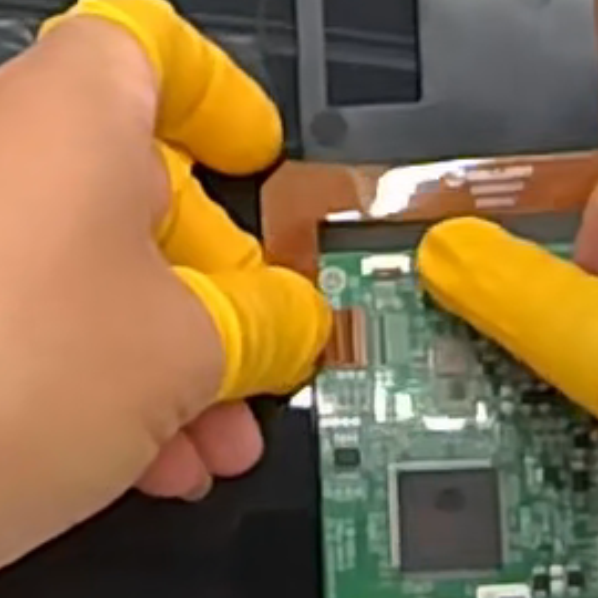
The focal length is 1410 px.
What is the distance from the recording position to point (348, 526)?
0.903ft

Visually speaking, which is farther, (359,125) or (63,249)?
(359,125)

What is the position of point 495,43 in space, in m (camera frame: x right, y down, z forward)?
(0.041, -0.053, 0.299)

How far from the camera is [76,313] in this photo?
201mm

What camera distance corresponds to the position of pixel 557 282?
25.2 centimetres

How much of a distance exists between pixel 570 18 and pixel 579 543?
10.9 cm

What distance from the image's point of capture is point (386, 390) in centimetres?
28.0

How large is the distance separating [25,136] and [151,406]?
4.5 cm

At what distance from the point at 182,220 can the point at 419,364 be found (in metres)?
0.06

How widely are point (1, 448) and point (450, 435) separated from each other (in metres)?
0.11

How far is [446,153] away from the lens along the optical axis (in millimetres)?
296

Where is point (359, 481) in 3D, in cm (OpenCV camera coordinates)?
(1.2, 3.6, 27.7)

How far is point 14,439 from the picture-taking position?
19.3cm

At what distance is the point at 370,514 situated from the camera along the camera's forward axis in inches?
10.86

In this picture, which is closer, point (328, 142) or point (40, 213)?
point (40, 213)

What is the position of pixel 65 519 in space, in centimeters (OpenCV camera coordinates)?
(-3.5, 3.3, 20.8)

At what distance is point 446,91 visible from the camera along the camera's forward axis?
29.8 cm

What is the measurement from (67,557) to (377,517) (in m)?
0.14

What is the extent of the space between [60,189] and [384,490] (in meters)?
0.10

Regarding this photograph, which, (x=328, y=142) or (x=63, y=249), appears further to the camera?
(x=328, y=142)

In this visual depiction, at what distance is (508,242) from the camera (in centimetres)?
26.1
